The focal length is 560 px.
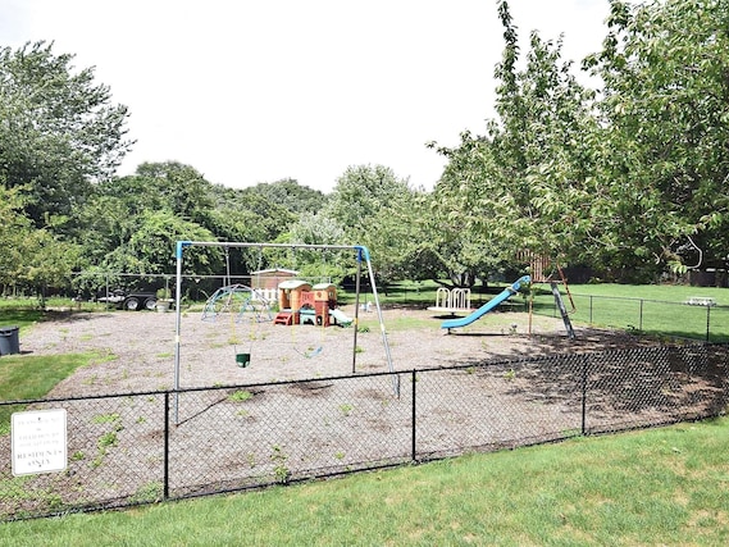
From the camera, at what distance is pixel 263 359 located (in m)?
13.9

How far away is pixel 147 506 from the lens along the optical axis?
18.4 feet

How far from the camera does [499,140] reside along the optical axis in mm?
11235

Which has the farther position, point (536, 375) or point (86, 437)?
point (536, 375)

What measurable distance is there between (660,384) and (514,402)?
3396 millimetres

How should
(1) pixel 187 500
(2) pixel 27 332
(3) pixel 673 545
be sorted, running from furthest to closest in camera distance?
(2) pixel 27 332, (1) pixel 187 500, (3) pixel 673 545

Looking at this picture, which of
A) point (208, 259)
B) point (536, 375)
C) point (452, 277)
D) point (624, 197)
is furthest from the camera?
point (208, 259)

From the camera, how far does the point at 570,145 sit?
9525mm

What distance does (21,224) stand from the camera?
2324 cm

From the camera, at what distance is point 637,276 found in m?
10.9

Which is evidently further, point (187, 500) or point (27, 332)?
point (27, 332)

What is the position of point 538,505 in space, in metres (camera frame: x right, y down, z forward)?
(1.68, 2.23, 5.32)

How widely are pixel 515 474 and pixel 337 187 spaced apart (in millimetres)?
40812

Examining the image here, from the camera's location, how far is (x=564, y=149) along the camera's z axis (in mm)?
9613

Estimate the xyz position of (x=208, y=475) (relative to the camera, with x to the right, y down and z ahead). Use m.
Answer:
(-1.78, 2.31, 6.42)

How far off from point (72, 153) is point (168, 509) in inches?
1292

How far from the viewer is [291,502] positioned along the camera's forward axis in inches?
218

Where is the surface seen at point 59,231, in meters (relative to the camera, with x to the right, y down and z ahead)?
(-18.35, -2.55, 34.10)

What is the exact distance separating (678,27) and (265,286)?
1081 inches

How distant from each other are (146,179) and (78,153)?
24.8 meters

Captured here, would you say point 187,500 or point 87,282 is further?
point 87,282

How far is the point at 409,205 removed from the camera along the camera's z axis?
1105 inches

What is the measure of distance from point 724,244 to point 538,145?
12.3 ft
